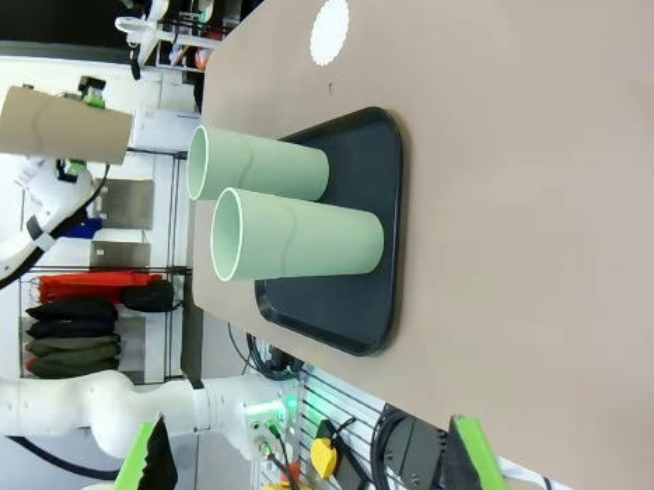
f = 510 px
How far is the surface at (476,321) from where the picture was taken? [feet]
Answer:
1.3 feet
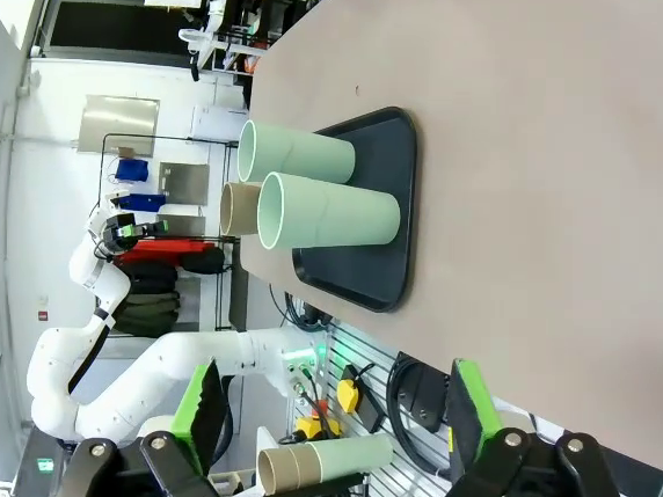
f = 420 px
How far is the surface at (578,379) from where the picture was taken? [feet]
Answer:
0.9 feet
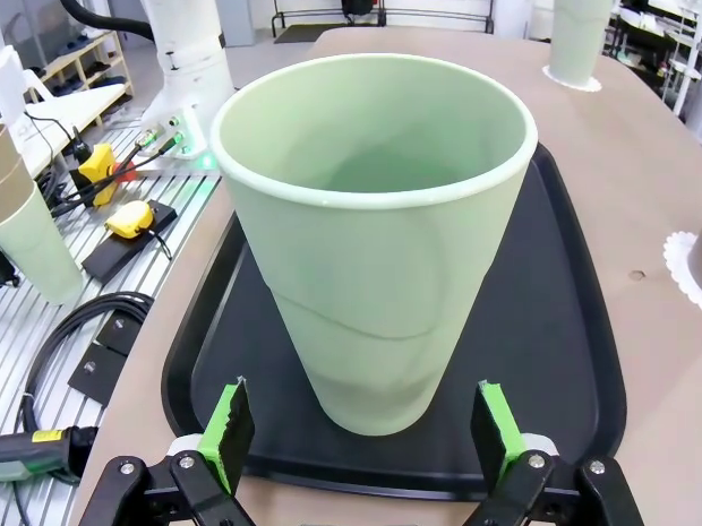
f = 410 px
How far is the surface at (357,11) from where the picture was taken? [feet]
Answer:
10.4 feet
